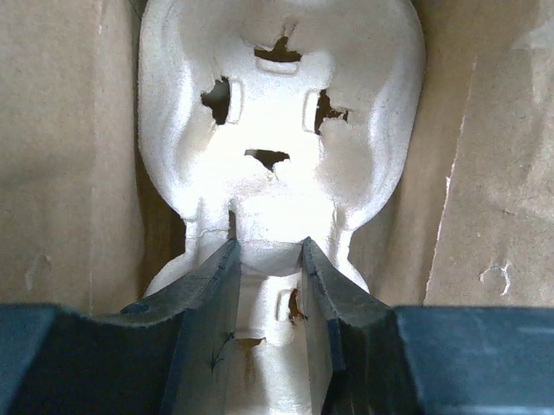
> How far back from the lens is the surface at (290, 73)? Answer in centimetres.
14.4 centimetres.
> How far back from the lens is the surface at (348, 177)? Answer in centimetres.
14.4 centimetres.
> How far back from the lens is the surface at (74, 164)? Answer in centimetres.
9.9 centimetres.
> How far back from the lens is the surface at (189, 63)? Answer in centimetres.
11.8 centimetres.
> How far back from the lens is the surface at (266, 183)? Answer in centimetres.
14.5 centimetres.
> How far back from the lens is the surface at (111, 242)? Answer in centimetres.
12.1 centimetres.
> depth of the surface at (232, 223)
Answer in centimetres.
14.2 centimetres.
